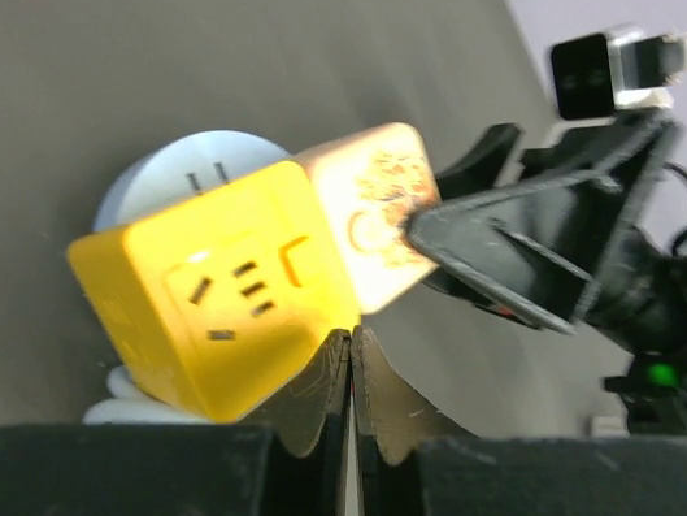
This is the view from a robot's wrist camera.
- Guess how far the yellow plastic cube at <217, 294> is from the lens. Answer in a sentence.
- It's 13.8 cm away.
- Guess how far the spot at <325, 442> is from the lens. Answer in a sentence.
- It's 7.1 cm away.
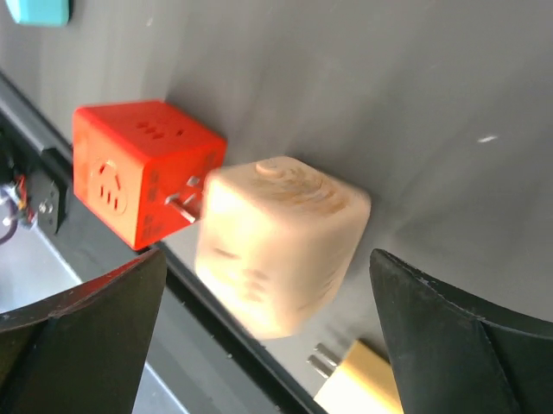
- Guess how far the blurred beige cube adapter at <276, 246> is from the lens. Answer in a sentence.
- It's 12.7 cm away.
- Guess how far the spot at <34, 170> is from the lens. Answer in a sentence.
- It's 33.9 cm away.
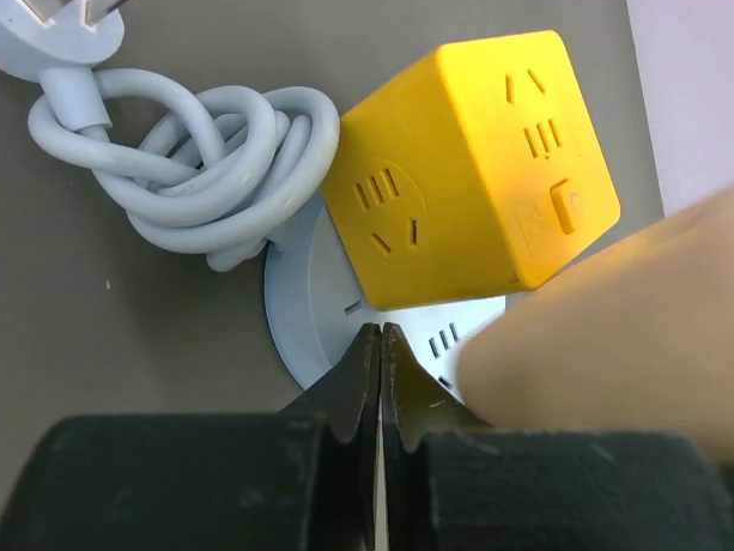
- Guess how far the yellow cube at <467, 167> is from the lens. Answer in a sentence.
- It's 10.8 cm away.
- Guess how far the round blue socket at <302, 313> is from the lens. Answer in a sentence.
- It's 14.7 cm away.
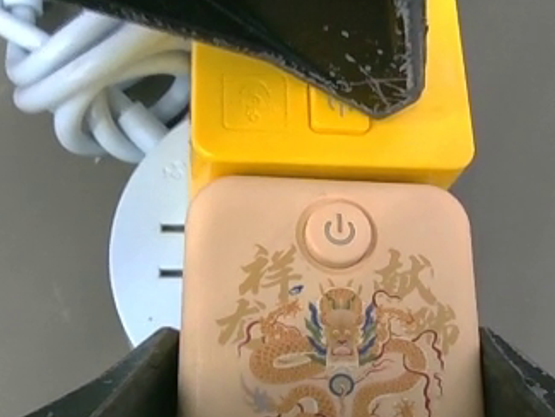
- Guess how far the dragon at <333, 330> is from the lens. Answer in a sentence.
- It's 11.8 cm away.
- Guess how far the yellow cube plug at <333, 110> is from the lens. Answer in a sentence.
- It's 13.7 cm away.
